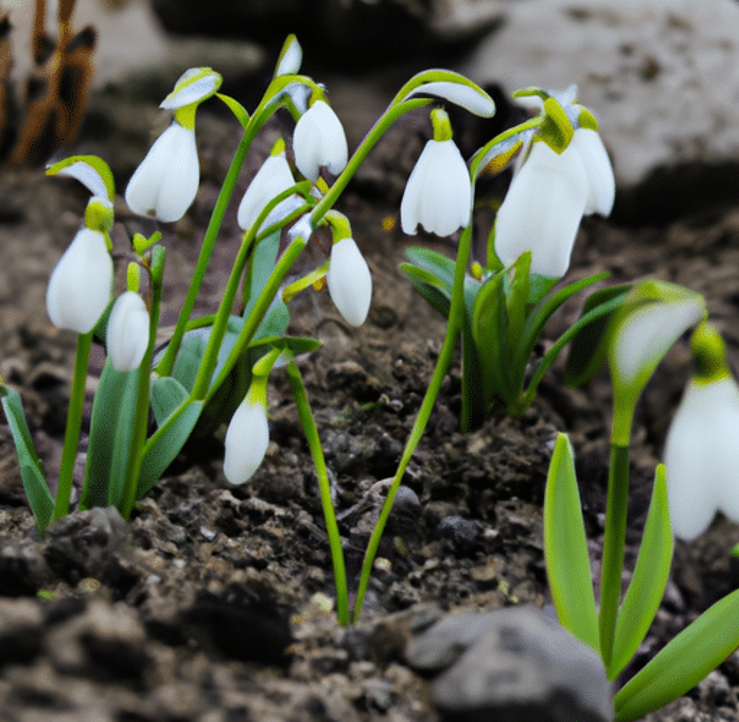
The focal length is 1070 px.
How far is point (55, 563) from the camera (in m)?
0.22
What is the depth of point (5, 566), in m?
0.21
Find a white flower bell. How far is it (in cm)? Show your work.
Location: (438, 185)
Endpoints: (432, 231), (446, 114)
Span in pixels = sqrt((446 - 432)^2 + (231 - 114)^2) = 118 px
Actual span ≈ 2.4 cm
Distance = focal length * actual span / span in pixels = 1070 * 2.4 / 118 = 21.8 cm
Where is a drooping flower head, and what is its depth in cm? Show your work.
Location: (173, 153)
Endpoints: (152, 215), (202, 68)
Span in pixels = sqrt((202 - 152)^2 + (215 - 68)^2) = 155 px
Actual span ≈ 3.2 cm
Distance = focal length * actual span / span in pixels = 1070 * 3.2 / 155 = 22.1 cm
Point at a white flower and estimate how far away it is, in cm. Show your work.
Location: (543, 210)
Endpoints: (531, 272), (570, 143)
Span in pixels = sqrt((570 - 531)^2 + (272 - 143)^2) = 135 px
Actual span ≈ 2.6 cm
Distance = focal length * actual span / span in pixels = 1070 * 2.6 / 135 = 20.6 cm
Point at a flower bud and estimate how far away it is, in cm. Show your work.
Location: (81, 283)
Endpoints: (70, 329), (94, 231)
Span in pixels = sqrt((94 - 70)^2 + (329 - 231)^2) = 101 px
Actual span ≈ 1.9 cm
Distance = focal length * actual span / span in pixels = 1070 * 1.9 / 101 = 20.1 cm
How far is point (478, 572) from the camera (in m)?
0.26
